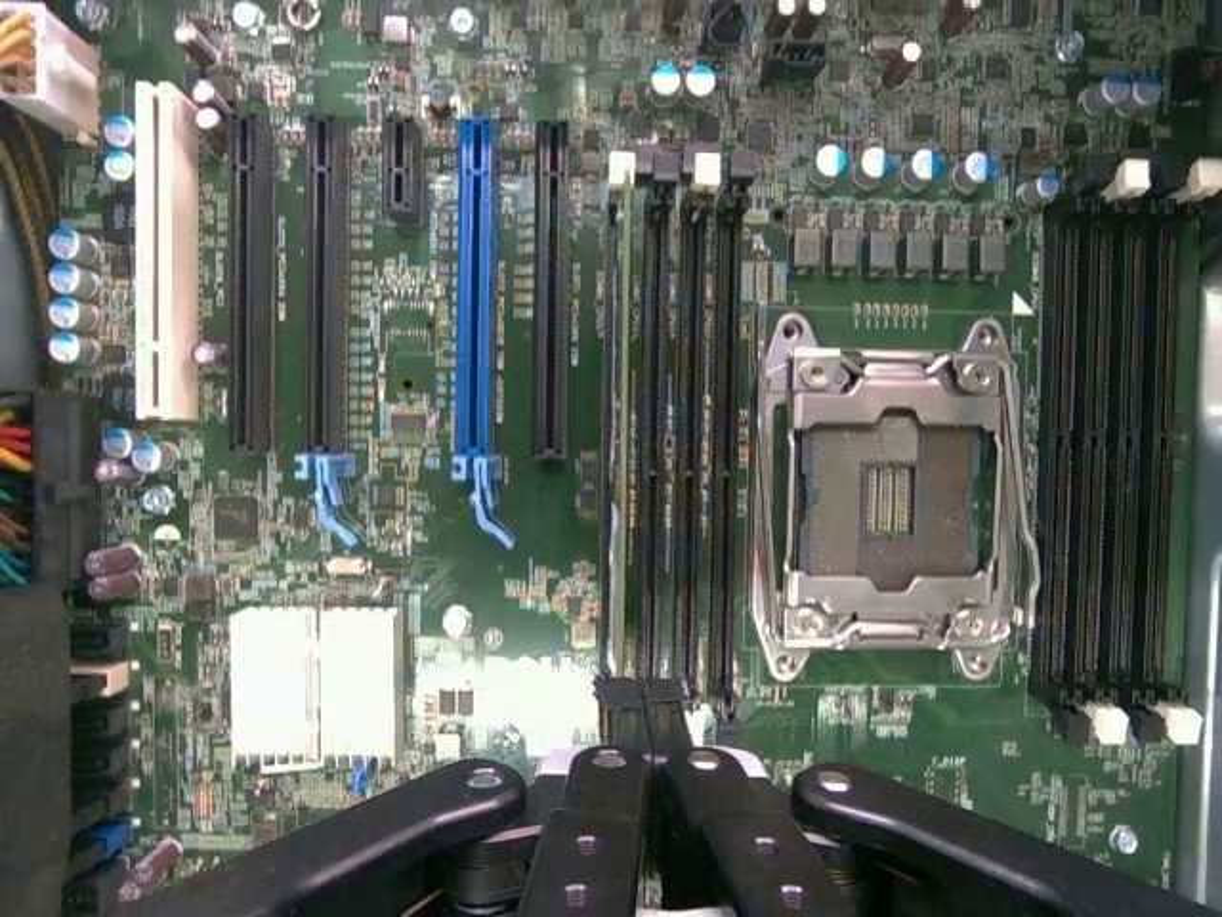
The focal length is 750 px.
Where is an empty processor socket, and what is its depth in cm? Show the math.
Pixel: (888, 497)
Edge pixels: (892, 650), (901, 350)
Span in pixels = sqrt((901 - 892)^2 + (650 - 350)^2) = 300 px
Real span ≈ 8.5 cm
Depth = focal length * real span / span in pixels = 750 * 8.5 / 300 = 21.2 cm
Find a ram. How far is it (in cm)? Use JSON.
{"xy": [615, 423], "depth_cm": 21.1}
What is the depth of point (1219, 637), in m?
0.212
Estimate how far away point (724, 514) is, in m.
0.212
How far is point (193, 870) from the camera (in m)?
0.213
